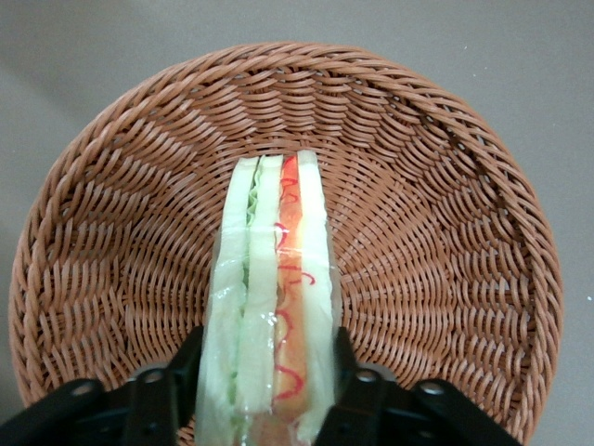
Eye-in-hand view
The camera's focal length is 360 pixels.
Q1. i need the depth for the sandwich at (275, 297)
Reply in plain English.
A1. Somewhere near 142 mm.

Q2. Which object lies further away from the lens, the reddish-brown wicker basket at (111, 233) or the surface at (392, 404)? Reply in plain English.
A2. That would be the reddish-brown wicker basket at (111, 233).

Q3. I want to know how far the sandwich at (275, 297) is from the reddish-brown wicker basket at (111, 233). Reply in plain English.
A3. Approximately 129 mm.

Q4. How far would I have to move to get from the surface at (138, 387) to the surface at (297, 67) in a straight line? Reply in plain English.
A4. About 161 mm apart.

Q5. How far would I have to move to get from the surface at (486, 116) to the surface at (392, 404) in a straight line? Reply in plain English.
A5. Looks like 213 mm.

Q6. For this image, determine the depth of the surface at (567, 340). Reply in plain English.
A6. Somewhere near 255 mm.

